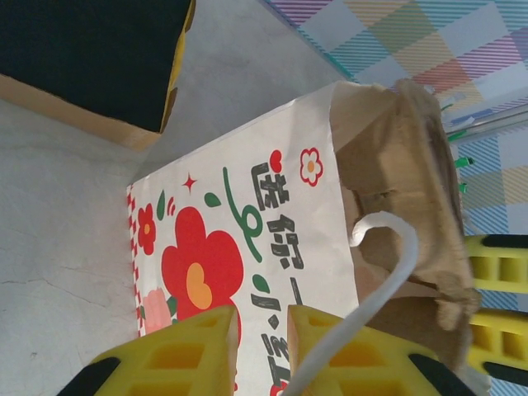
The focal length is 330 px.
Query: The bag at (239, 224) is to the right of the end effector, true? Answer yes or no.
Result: No
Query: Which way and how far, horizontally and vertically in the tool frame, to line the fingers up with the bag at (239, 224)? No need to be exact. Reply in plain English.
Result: You'd move 0.01 m left and 0.02 m down.
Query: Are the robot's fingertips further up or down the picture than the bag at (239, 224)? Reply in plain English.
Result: The robot's fingertips are further down in the picture.
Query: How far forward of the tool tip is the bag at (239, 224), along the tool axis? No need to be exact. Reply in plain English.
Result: That'd be 0.09 m.
